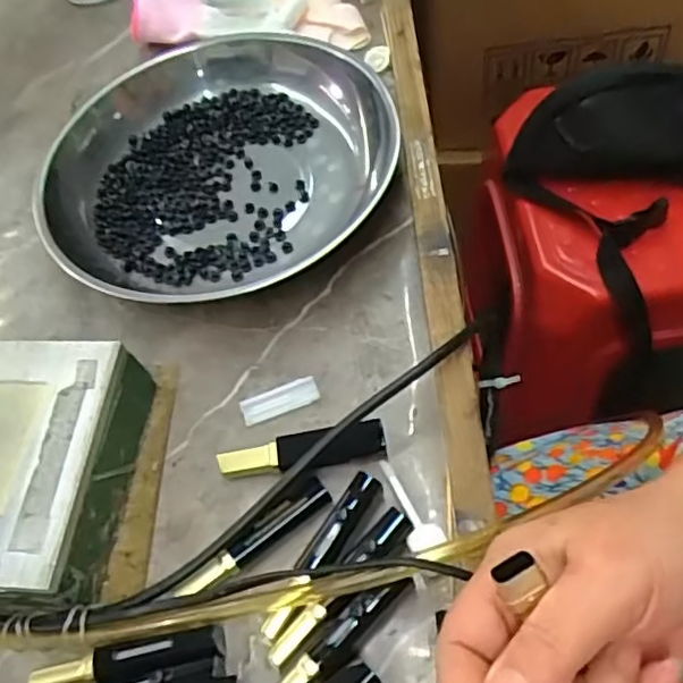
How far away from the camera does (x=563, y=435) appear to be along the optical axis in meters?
0.442

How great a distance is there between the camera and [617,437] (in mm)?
415

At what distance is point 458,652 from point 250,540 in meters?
0.121

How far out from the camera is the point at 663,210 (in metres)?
0.588

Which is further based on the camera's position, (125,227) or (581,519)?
(125,227)

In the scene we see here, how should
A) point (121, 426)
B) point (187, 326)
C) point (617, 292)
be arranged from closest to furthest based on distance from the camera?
point (121, 426), point (187, 326), point (617, 292)

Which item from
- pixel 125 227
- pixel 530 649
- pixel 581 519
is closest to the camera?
pixel 530 649

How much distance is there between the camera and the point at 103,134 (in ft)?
1.398

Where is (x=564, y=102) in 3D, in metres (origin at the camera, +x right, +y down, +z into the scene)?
(0.194, -0.208, 0.602)

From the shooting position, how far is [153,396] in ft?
1.264

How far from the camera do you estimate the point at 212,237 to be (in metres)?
0.439

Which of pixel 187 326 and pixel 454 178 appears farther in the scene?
pixel 454 178

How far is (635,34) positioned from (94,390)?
705 mm

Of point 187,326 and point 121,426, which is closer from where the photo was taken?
point 121,426

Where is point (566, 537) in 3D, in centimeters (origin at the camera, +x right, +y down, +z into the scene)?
(7.6, 6.6, 23.4)

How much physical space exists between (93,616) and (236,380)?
0.138 meters

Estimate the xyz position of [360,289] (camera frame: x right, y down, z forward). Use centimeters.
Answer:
(1.1, -3.0, 40.8)

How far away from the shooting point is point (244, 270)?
0.422 metres

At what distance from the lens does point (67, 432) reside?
0.325 metres

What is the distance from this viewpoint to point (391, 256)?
0.418 m

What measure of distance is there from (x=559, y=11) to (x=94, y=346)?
0.623 metres

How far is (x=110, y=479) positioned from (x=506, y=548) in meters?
0.196

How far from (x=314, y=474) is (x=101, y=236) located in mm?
223
